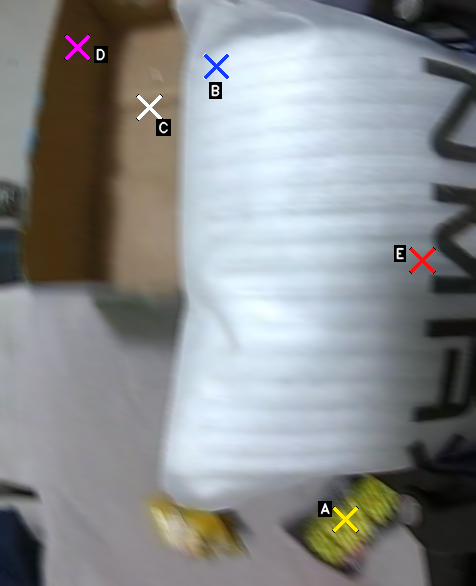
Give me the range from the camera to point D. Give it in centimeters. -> about 38.2 cm
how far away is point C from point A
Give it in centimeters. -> about 44.9 cm
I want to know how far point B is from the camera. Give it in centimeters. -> about 7.5 cm
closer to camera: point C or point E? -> point E
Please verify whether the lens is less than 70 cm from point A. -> yes
